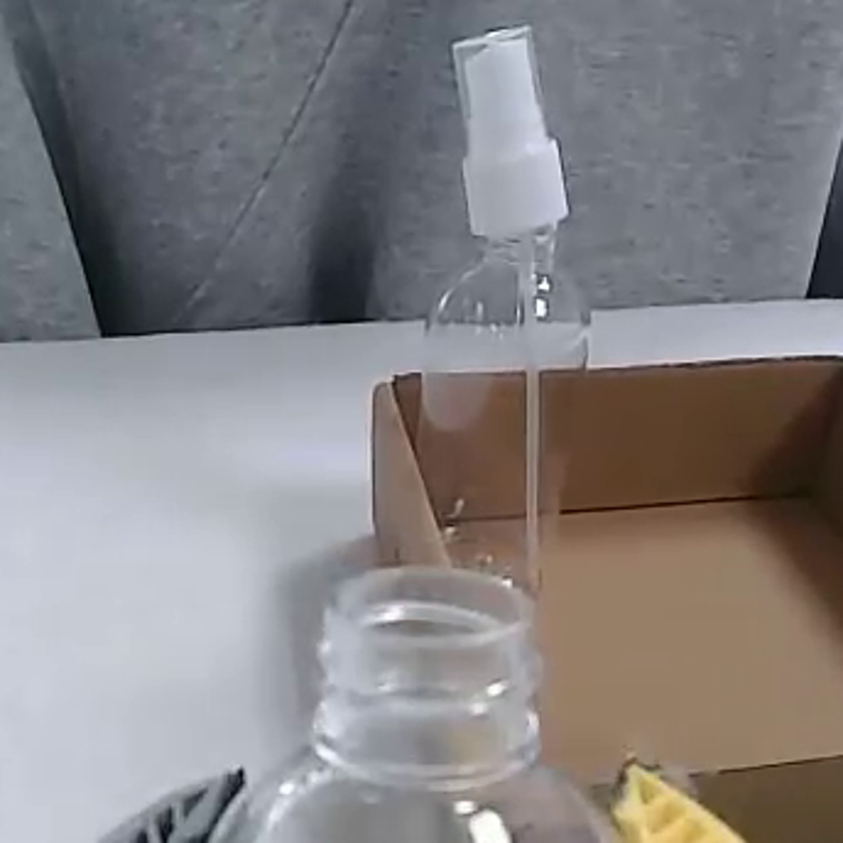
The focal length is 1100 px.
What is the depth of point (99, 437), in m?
0.465
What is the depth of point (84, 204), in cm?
54.3
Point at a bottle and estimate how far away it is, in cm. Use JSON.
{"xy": [508, 317], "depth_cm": 29.1}
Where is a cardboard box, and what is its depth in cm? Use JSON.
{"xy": [802, 604], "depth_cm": 36.8}
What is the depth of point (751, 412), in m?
0.397
